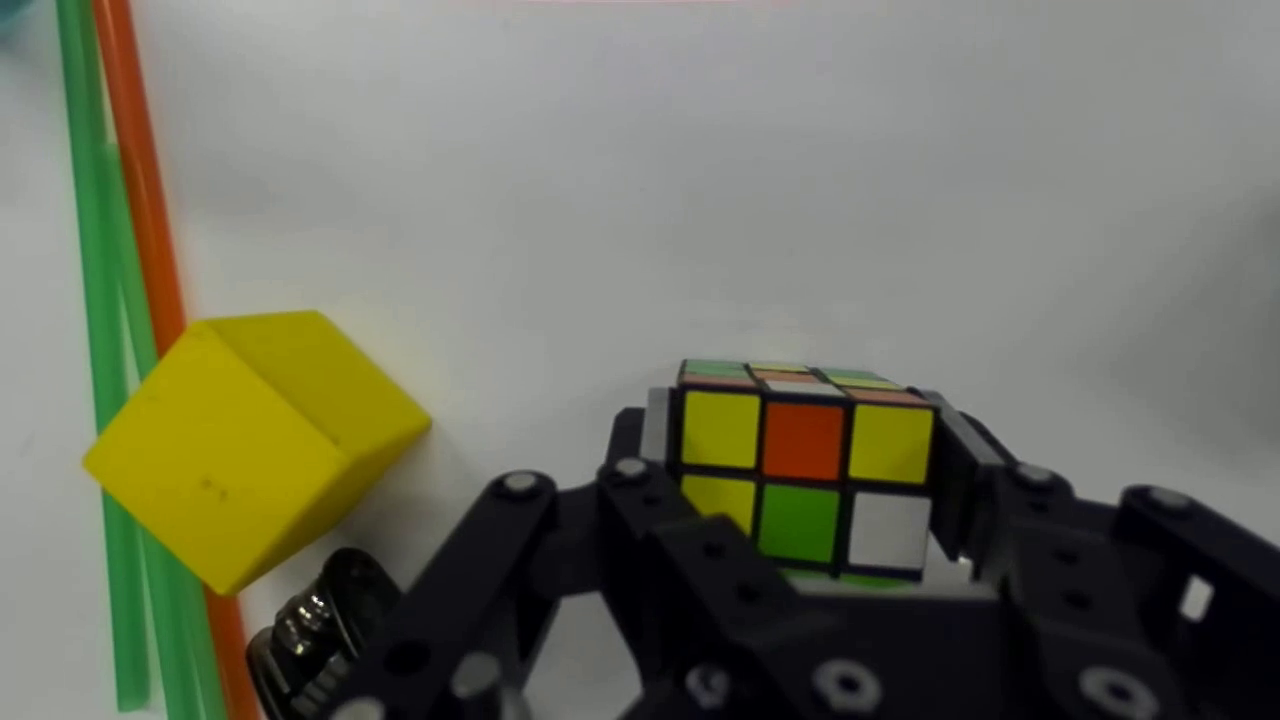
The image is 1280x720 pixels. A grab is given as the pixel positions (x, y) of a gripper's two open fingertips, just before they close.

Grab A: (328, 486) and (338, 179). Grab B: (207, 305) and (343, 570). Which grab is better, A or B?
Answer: B

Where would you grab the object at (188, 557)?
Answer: [[179, 320], [378, 560]]

